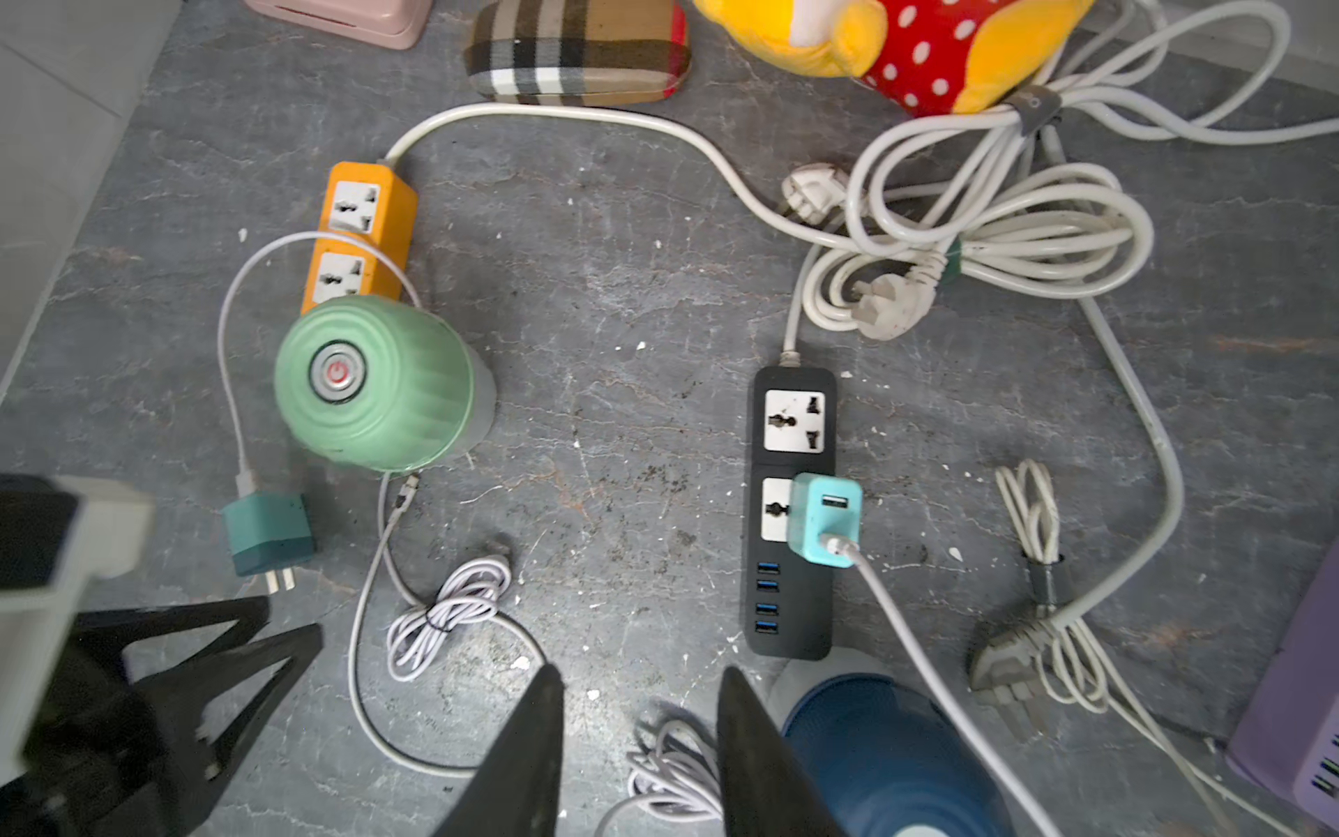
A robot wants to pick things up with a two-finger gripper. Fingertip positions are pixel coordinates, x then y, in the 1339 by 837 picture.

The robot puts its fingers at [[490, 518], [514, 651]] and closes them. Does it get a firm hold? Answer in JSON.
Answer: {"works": true}

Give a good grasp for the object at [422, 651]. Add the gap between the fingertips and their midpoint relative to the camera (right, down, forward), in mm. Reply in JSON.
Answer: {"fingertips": [[433, 550], [473, 670]], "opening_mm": 78, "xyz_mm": [-128, 118, 313]}

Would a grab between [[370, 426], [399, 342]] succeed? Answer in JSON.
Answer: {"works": false, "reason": "too_narrow"}

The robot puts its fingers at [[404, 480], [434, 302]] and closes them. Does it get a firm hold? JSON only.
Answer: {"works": true}

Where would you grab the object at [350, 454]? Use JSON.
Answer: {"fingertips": [[361, 472], [409, 298]]}

